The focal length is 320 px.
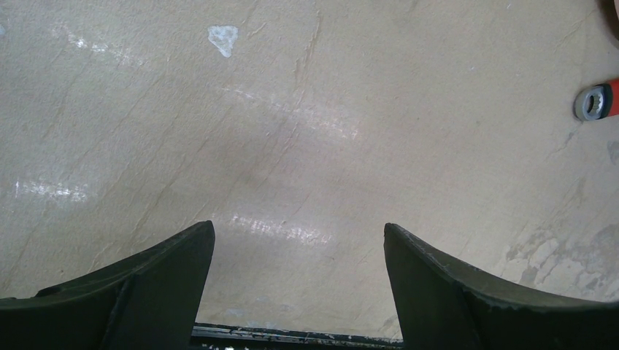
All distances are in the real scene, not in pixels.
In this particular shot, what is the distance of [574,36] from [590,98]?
6.4cm

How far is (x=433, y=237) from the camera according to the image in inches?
10.78

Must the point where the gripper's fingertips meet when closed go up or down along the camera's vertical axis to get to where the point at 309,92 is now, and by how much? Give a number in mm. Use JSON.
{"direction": "up", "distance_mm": 79}

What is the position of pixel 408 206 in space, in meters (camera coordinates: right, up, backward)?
(0.077, -0.025, -0.256)

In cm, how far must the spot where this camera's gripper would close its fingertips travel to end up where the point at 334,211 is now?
8.6

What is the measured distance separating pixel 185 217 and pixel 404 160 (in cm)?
16.2

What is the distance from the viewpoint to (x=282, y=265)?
0.226 meters

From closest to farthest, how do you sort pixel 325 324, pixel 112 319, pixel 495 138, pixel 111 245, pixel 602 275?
pixel 112 319
pixel 111 245
pixel 325 324
pixel 495 138
pixel 602 275

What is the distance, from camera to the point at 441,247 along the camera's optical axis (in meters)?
0.280

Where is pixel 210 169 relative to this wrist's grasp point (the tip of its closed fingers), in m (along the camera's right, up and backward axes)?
(-0.056, 0.029, -0.045)

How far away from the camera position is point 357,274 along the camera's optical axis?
0.827ft

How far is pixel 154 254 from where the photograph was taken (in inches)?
3.90

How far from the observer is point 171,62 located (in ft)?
0.569

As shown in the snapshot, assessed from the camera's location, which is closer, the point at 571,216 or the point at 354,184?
the point at 354,184

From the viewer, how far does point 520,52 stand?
26.3 centimetres

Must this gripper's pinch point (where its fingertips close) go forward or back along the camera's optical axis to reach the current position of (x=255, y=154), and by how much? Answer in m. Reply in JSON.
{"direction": "forward", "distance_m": 0.053}

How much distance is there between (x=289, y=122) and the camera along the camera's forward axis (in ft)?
0.672

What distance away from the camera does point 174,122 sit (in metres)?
0.181

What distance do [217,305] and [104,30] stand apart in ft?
0.582

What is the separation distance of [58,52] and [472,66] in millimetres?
271

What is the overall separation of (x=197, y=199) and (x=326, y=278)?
115 mm

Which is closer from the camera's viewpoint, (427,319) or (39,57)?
(427,319)

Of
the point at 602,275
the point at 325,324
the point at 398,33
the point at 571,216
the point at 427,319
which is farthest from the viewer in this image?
the point at 602,275

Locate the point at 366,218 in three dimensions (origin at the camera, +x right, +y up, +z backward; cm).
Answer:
(4.1, -3.2, -24.3)

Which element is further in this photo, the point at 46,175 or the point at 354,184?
the point at 354,184

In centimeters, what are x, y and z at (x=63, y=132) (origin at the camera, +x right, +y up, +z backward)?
(-13.1, 2.3, -16.3)

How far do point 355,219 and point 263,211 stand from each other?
2.82 inches
